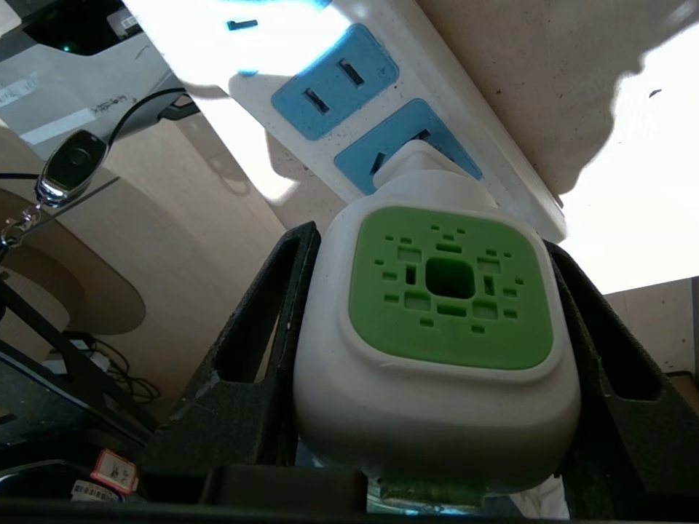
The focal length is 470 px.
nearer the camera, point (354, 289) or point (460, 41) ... Point (354, 289)
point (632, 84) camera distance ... 183 mm
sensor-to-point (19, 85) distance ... 711 mm
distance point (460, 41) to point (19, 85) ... 757 mm
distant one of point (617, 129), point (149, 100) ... Point (149, 100)
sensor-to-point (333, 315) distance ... 82 mm
